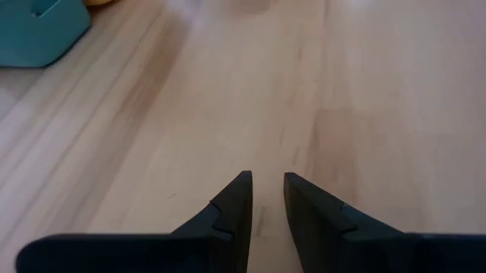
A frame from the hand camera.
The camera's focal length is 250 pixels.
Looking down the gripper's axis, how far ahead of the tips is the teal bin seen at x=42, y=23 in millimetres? 151 mm
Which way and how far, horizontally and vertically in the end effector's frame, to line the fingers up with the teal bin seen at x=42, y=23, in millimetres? 197 mm to the left, 79 mm up
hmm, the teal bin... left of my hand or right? Left
